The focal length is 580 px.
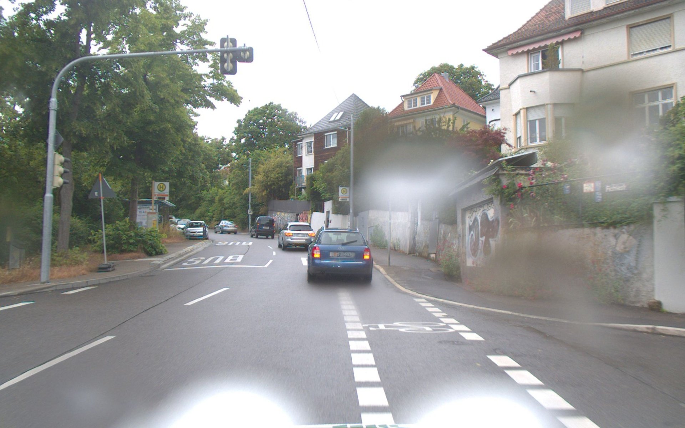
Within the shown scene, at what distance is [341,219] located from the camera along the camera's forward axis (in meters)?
44.2

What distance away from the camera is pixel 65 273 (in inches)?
660

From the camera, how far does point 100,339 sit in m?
7.32

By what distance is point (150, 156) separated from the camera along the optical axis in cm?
2621

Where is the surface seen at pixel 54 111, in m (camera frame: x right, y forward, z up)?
(-8.76, 17.19, 2.81)

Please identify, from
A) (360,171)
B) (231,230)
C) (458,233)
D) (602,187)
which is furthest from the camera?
(231,230)

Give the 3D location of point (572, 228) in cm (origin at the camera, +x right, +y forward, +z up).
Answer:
(455, 1165, -35)

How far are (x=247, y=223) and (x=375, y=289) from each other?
202ft

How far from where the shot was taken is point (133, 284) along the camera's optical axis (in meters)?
15.0

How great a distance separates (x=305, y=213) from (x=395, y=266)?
36.0 metres

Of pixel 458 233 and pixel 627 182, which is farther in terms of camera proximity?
pixel 458 233

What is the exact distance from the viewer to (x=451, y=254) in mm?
18483

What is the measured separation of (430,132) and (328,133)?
673 inches

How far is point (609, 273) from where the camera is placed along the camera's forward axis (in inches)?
434

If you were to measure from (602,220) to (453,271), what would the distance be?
23.9ft

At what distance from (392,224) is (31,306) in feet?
69.8

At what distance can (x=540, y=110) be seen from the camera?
27898 mm

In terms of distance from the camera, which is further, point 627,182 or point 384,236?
point 384,236

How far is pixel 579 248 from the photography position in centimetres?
1159

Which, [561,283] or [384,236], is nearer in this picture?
[561,283]

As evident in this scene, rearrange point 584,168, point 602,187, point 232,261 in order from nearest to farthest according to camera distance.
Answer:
point 602,187 < point 584,168 < point 232,261

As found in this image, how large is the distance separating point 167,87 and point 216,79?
213 centimetres

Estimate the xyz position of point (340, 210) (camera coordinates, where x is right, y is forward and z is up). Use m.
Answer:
(-0.58, 43.35, 0.01)
